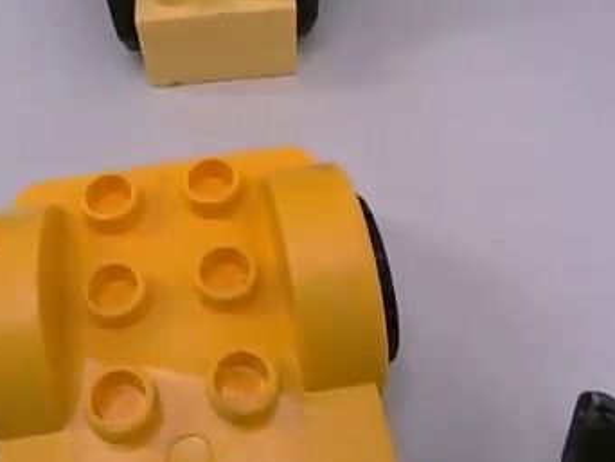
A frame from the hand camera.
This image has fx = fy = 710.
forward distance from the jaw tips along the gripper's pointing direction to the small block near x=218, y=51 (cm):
7.5
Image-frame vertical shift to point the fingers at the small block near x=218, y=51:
up
